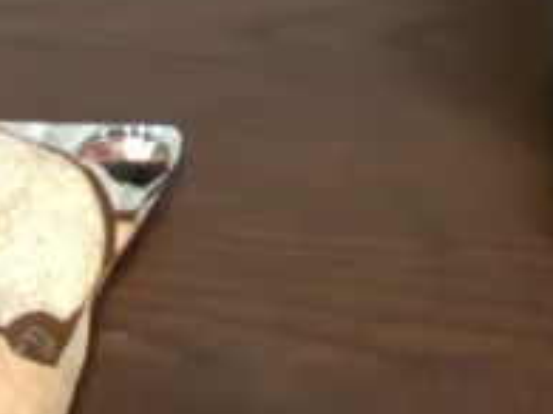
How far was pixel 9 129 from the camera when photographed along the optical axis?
38.5cm

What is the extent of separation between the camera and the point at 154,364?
33.1 centimetres

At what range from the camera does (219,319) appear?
1.141 feet

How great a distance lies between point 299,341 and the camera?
33.8 cm

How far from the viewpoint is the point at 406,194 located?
0.406 metres

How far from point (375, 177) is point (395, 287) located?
0.071 meters

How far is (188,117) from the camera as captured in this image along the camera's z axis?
455 mm

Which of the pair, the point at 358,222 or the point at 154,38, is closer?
the point at 358,222

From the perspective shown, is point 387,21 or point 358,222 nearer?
point 358,222

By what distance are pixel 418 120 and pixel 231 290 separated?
0.488 ft

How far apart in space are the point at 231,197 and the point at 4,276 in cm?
10.7

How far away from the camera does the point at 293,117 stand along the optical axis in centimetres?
45.5

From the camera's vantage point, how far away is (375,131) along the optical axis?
17.53 inches

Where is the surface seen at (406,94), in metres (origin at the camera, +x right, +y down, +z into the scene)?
(0.068, -0.058, 0.471)

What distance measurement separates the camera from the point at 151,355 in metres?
0.334

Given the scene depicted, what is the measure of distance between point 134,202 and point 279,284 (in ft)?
0.225

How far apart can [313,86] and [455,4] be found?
0.134 m

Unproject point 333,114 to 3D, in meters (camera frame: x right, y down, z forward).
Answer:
(0.029, -0.046, 0.457)

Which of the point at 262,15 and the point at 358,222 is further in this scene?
the point at 262,15

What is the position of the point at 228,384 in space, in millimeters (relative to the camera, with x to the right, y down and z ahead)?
(-16, 60, 324)
